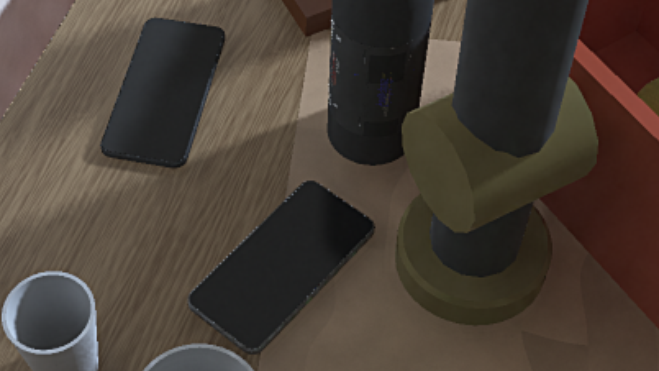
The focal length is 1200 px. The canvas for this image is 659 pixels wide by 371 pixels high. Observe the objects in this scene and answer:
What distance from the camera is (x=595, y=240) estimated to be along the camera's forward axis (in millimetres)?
961

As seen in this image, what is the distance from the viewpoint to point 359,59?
916 mm

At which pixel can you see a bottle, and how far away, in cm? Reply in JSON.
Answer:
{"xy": [381, 15], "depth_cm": 87.1}

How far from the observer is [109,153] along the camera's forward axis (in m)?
1.015

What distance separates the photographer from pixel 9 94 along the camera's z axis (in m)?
1.253

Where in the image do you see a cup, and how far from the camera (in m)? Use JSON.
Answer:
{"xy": [51, 325], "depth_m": 0.895}

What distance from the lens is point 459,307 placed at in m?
0.915

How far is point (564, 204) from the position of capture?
0.976 meters
